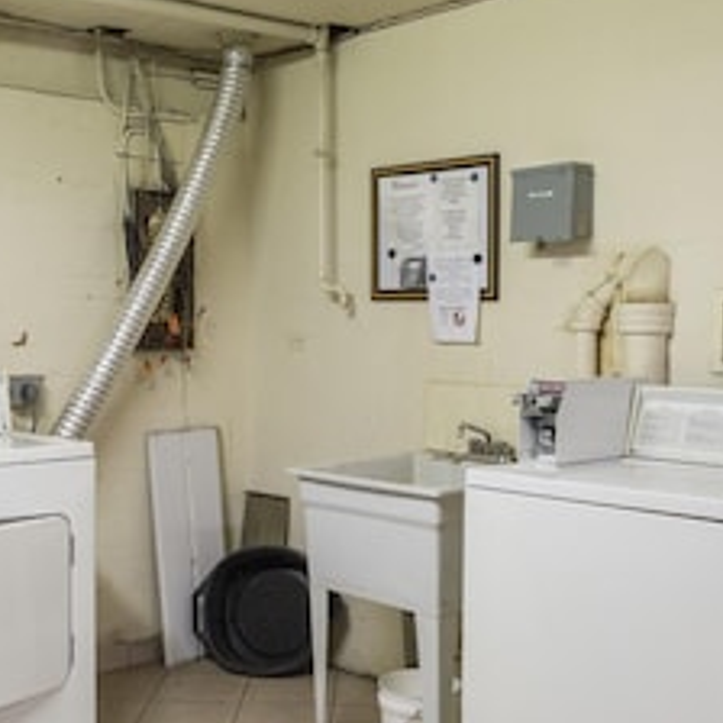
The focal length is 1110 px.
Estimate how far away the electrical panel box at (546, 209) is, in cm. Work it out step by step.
Opposite edges: (552, 162), (552, 247)
Actual size ≈ 24.2 cm
Size in the image = 247 − 162 = 85 px
Depth = focal length × actual size ÷ size in the image = 1110 × 24.2 ÷ 85 = 316.0 cm
